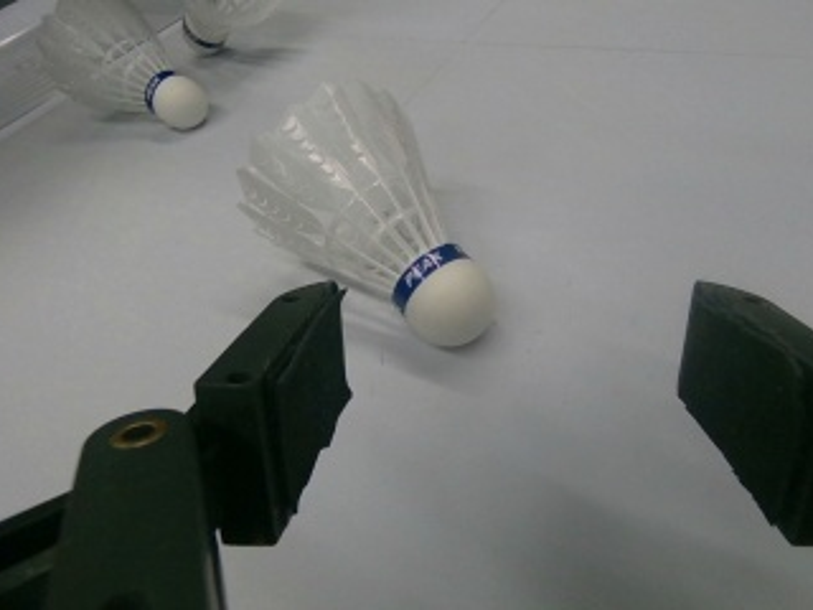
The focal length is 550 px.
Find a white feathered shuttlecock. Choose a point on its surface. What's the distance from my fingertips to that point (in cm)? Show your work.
Where the fingertips would meet: at (512, 337), depth ≈ 11.2 cm
White feathered shuttlecock: at (336, 202), depth ≈ 15.7 cm
Forward = object depth − fingertip depth = 15.7 − 11.2 = 4.5 cm
Right of the fingertips ≈ -4.6 cm
Down from the fingertips ≈ -3.6 cm
Distance = √(forward² + right² + down²) = √(4.5² + (-4.6)² + (-3.6)²) = 7.4 cm
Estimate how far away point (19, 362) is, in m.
0.192
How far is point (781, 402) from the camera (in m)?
0.073
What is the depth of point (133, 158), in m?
0.276
